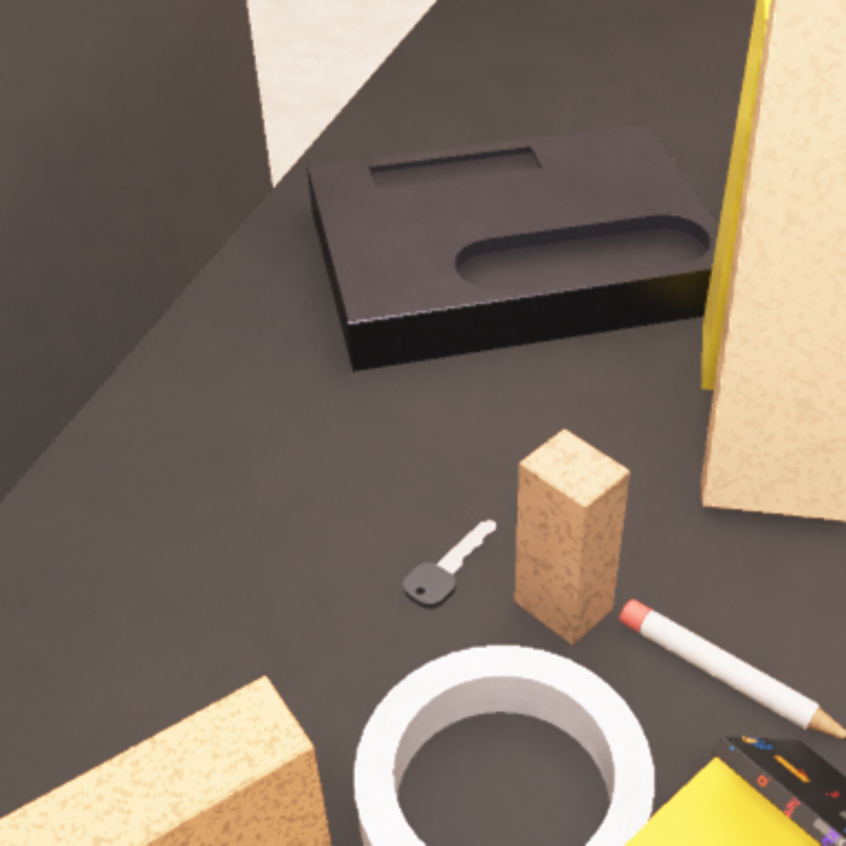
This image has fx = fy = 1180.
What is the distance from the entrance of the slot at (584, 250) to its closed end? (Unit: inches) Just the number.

0.3

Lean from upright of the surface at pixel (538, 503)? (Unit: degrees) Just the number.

0

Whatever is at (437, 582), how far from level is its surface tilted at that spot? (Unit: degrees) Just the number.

1

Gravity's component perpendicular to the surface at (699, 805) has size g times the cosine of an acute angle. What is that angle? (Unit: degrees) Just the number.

0

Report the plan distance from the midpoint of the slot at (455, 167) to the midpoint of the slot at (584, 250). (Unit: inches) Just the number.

4.2

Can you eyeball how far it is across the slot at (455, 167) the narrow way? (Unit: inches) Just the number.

1.0

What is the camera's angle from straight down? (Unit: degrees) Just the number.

47

